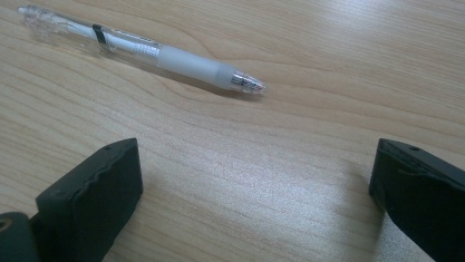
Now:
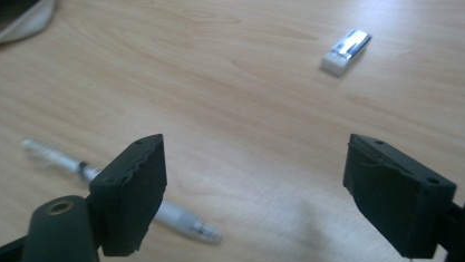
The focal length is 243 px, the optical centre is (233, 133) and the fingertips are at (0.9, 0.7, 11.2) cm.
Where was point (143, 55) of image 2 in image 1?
out of view
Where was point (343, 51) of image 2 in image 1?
out of view
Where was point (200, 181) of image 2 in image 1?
[233, 47]
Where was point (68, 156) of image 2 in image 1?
[77, 20]
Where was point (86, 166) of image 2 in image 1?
[101, 29]
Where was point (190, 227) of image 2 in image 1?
[231, 81]
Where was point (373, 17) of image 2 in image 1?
out of view
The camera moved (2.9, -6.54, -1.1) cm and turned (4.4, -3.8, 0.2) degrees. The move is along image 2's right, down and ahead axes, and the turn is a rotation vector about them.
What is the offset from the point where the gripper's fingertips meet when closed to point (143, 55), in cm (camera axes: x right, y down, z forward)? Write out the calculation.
Same point in image 1: out of view, so can't triangulate
Depth ≈ 20.9 cm
Right of the camera = (x − centre x) × depth / focal length = (143 − 233) × 20.9 / 243 = -7.7 cm
Down from the camera = (y − centre y) × depth / focal length = (55 − 133) × 20.9 / 243 = -6.7 cm
From the fingertips = (right, down, depth) − fingertips = (-7.7, -6.7, 20.9) − (0.9, 0.7, 11.2) = (-8.6, -7.4, 9.7) cm
Is that point where the fingertips would close? no
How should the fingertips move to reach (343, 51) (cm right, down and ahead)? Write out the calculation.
Same point in image 1: out of view, so can't triangulate
Depth ≈ 18.0 cm
Right of the camera = (x − centre x) × depth / focal length = (343 − 233) × 18.0 / 243 = 8.1 cm
Down from the camera = (y − centre y) × depth / focal length = (51 − 133) × 18.0 / 243 = -6.1 cm
From the fingertips = (right, down, depth) − fingertips = (8.1, -6.1, 18.0) − (0.9, 0.7, 11.2) = (7.2, -6.8, 6.8) cm
Is that point where the fingertips would close? no
